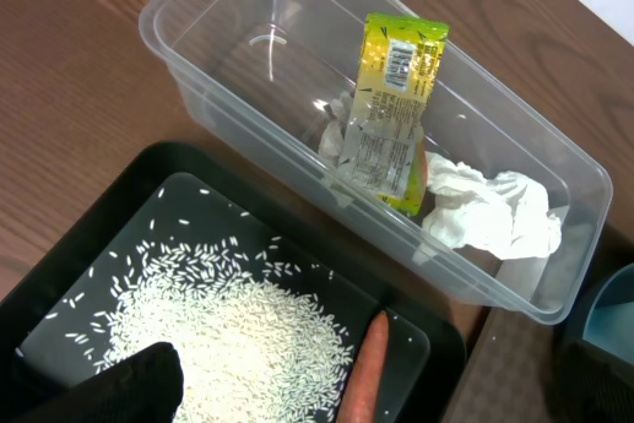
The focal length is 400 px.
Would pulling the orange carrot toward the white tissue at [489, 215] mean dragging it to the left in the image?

no

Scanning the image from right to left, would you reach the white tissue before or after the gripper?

before

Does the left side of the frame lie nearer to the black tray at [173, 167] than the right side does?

yes

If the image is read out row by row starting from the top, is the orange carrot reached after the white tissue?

yes

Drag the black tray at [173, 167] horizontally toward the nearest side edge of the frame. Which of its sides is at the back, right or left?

right

